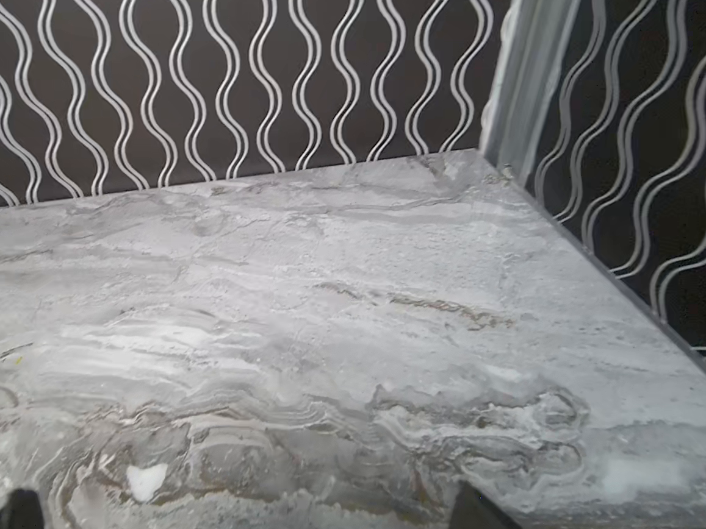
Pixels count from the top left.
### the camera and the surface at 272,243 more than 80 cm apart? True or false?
False.

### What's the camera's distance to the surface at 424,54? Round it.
Somewhere near 45 cm.

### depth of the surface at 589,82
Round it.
Looks like 42 cm.

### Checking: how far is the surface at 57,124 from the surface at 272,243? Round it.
Around 29 cm.

